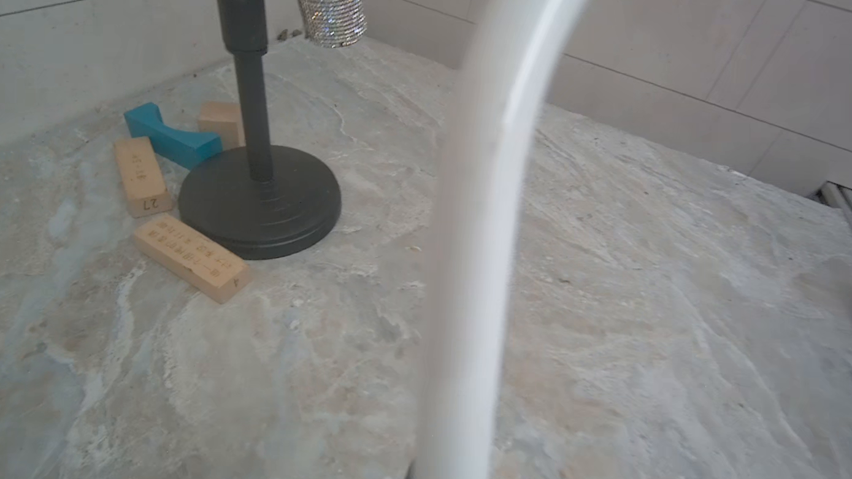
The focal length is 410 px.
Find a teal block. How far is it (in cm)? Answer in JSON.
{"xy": [184, 148], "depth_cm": 31.4}
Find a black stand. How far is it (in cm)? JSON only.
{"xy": [262, 196], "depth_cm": 29.6}
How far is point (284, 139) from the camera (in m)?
0.379
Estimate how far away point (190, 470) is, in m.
0.187
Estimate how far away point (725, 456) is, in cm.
24.4
